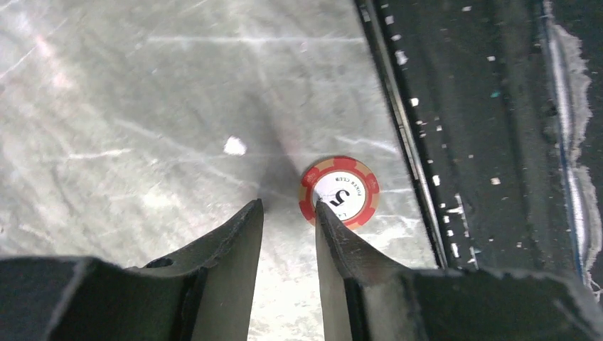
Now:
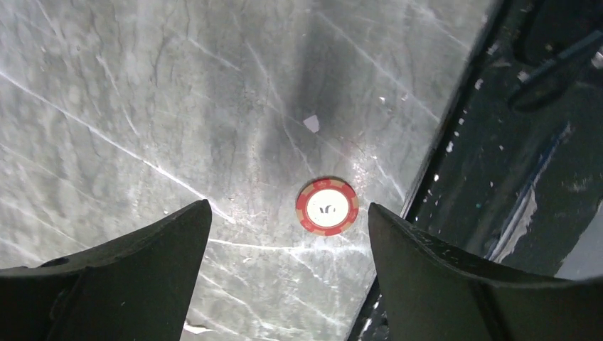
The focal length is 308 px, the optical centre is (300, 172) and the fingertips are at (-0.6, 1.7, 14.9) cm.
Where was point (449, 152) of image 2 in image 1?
[405, 63]
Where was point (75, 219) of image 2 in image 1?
out of view
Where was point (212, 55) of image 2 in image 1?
[98, 156]
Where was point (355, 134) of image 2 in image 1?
[286, 124]
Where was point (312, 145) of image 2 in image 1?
[251, 167]
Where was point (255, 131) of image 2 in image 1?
[190, 193]
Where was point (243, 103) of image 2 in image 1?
[159, 176]
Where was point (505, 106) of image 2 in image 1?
out of view
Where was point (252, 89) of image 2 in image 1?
[154, 158]
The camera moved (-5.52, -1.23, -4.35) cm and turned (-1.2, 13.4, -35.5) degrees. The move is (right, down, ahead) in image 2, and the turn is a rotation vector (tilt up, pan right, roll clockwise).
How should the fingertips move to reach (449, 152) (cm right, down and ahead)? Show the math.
Same point in image 1: (405, 63)
Lens distortion: small
Without the rotation = (405, 63) rotated by (1.2, -13.4, 35.5) degrees = (376, 119)
Disparity in x = 376 - 449 = -73 px
Pixels from centre = 376 - 300 = 76 px
Depth = (focal length * move right - pixels from centre * move ahead) / disparity = (308 * (-5.52) - 76 * (-4.35)) / (-73) = (-1700.16 - (-330.6)) / (-73) = -1369.56 / (-73) = 18.8 cm
Right of the camera = (x - centre x) * depth / focal length = (449 - 300) * 18.8 / 308 = 9.1 cm
Down from the camera = (y - centre y) * depth / focal length = (152 - 172) * 18.8 / 308 = -1.2 cm
Offset = (right, down, depth) - fingertips = (9.1, -1.2, 18.8) - (-0.6, 1.7, 14.9) = (9.7, -2.9, 3.9) cm
Between the fingers? no
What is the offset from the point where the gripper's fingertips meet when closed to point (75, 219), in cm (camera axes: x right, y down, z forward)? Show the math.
Same point in image 1: out of view, so can't triangulate
Depth by eye: about 19.6 cm
Right of the camera: about -14.5 cm
Down from the camera: about 3.0 cm
Offset = (right, down, depth) - fingertips = (-14.5, 3.0, 19.6) - (-0.6, 1.7, 14.9) = (-13.9, 1.3, 4.7) cm
Between the fingers? no
